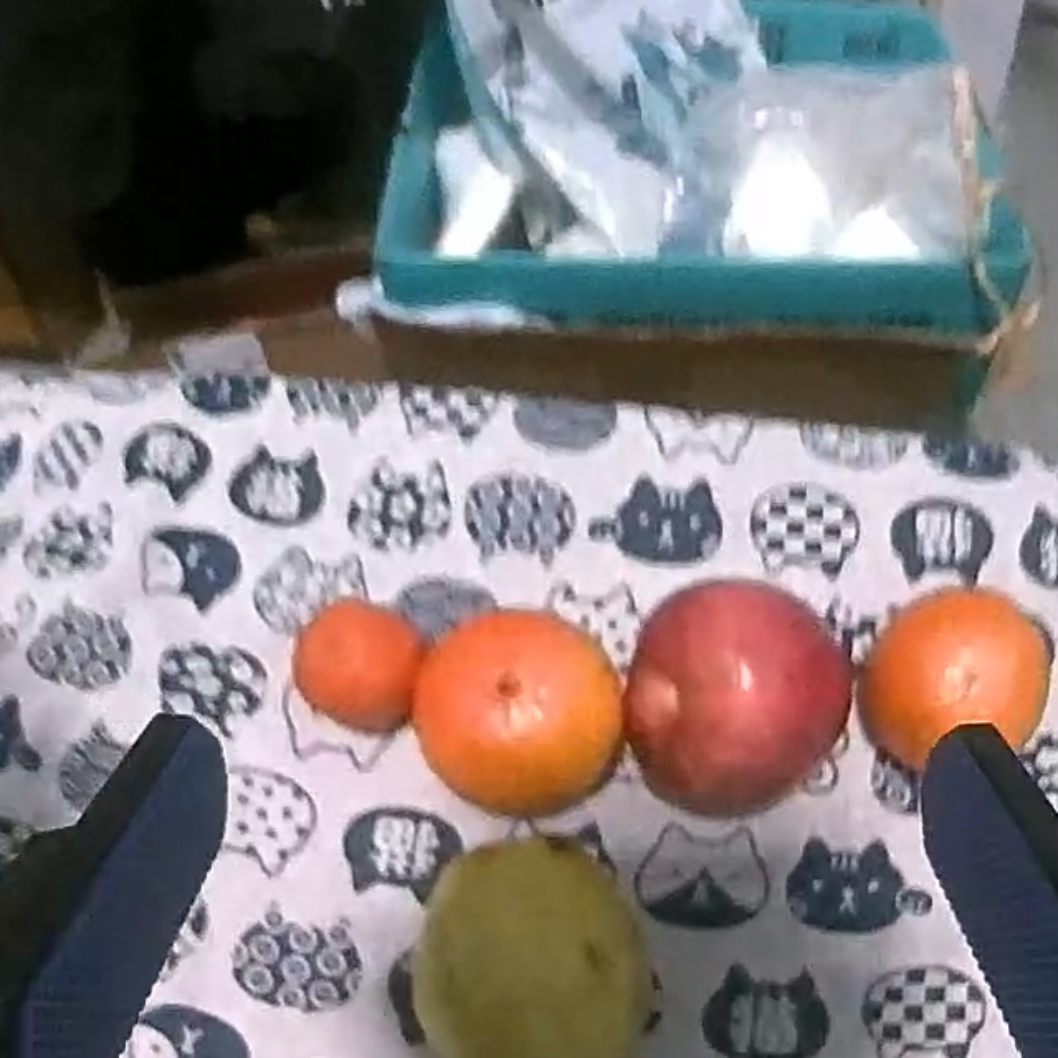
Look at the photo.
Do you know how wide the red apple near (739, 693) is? Approx. 7 centimeters.
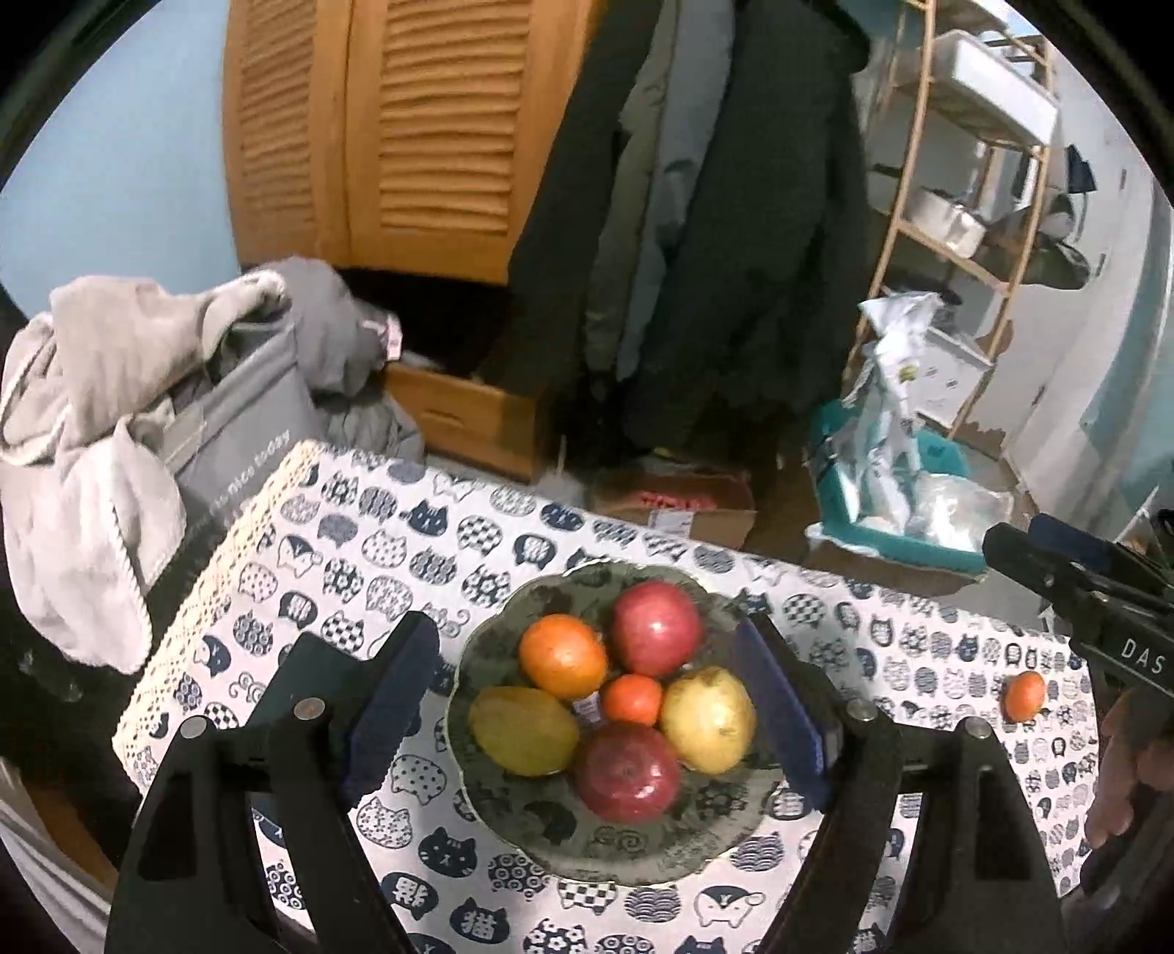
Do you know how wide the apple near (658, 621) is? Approx. 6 centimeters.
